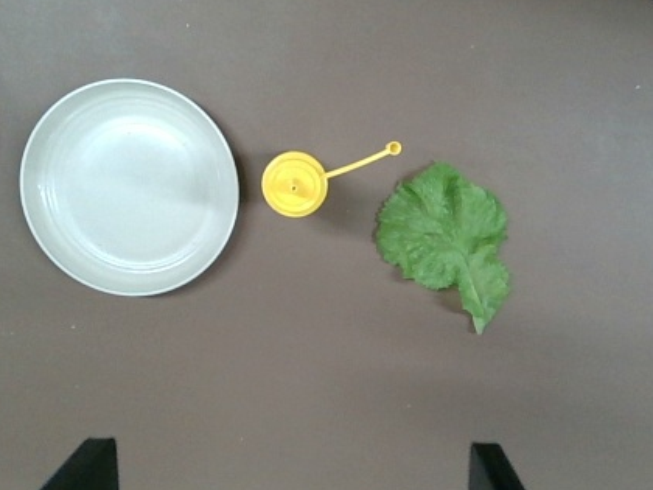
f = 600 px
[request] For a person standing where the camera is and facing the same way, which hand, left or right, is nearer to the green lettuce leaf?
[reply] right
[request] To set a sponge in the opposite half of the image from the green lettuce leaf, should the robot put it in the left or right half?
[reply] left
